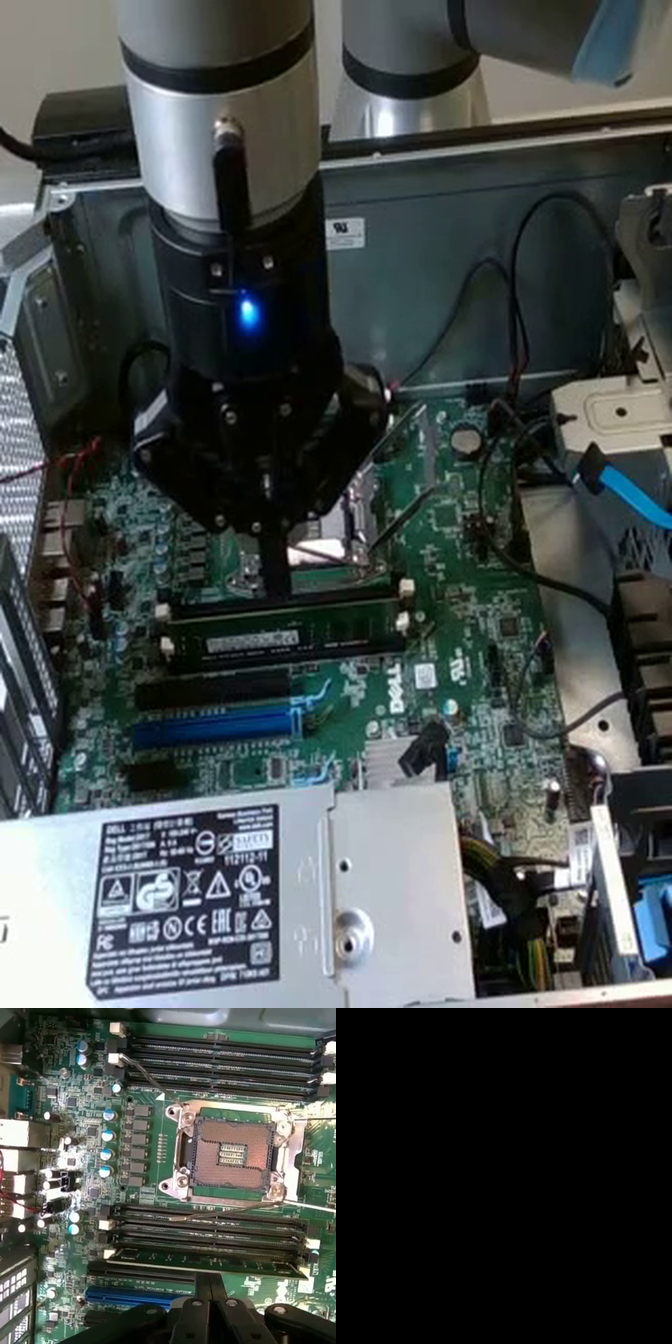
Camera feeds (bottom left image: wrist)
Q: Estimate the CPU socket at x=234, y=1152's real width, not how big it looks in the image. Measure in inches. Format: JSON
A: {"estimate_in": 2}
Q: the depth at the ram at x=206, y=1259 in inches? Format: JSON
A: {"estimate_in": 8}
